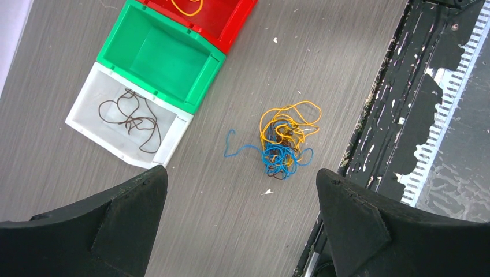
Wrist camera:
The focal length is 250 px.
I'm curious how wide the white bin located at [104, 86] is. 11.9cm
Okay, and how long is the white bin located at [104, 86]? 18.6cm
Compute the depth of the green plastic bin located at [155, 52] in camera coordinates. 48.3cm
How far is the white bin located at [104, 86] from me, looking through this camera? 44.8cm
